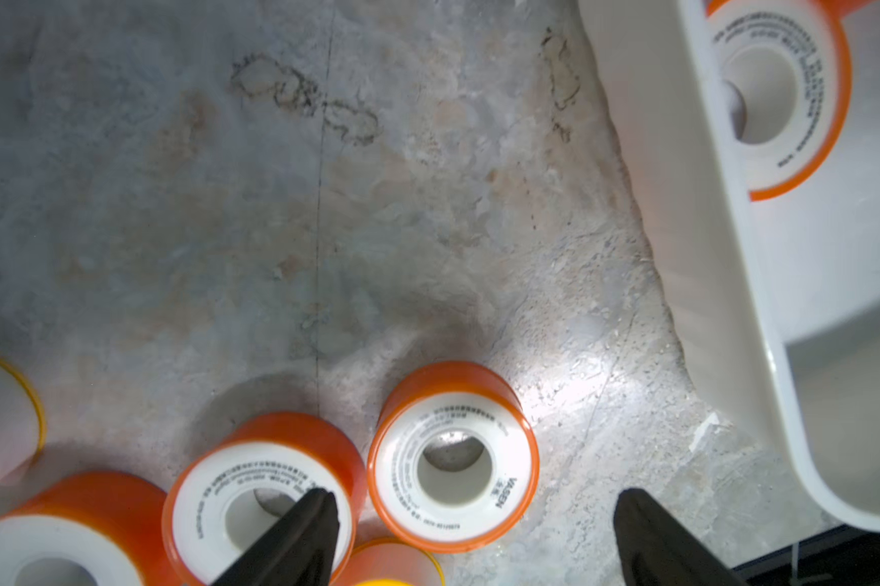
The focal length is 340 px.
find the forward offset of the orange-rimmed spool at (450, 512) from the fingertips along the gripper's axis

0.034 meters.

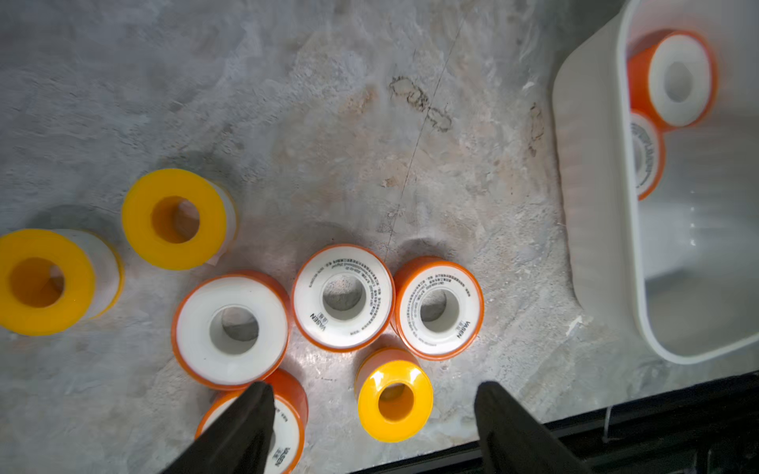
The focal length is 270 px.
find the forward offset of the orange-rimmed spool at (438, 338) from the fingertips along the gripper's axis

0.090 meters.

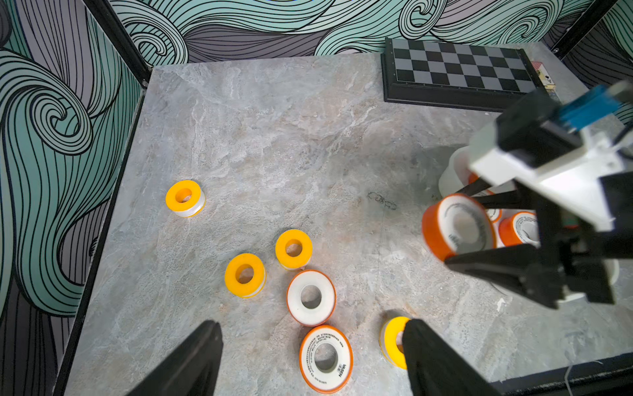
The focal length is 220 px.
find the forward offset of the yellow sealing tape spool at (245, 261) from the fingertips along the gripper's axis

0.205 meters.

